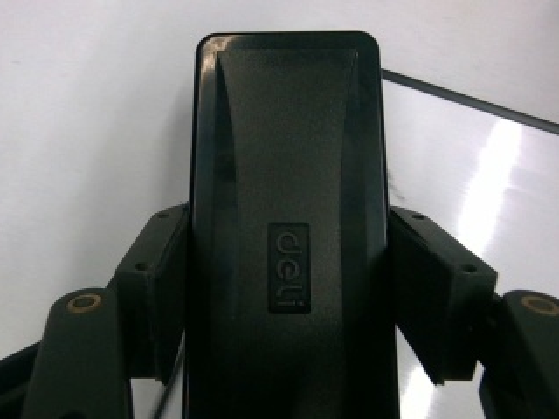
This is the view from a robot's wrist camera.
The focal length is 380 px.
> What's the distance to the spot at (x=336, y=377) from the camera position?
7.7 centimeters
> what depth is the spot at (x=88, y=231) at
12.7 centimeters
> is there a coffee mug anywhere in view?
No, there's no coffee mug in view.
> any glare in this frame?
Yes, there's a bright reflected streak on the white surface at the right.
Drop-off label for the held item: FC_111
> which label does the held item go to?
FC_111
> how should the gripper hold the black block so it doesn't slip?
Squeeze it evenly from both long sides and keep it level while lifting.
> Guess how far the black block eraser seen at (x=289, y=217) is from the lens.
8.2 centimeters
